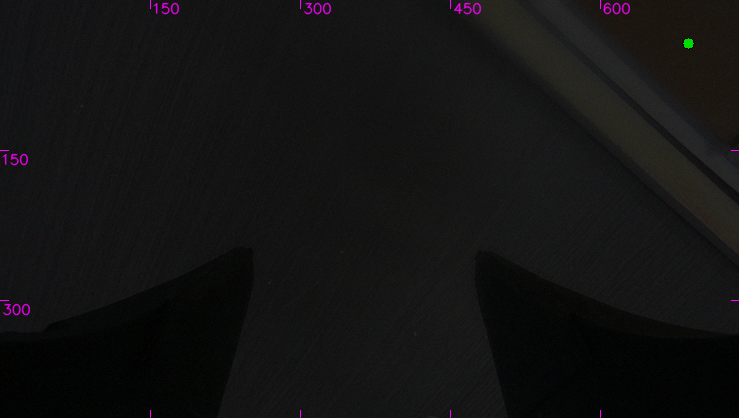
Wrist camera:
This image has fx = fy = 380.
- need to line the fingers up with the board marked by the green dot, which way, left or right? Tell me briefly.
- Right, judging by the image.
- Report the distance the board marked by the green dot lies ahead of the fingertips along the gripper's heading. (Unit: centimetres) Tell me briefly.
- Still 8.1 cm.
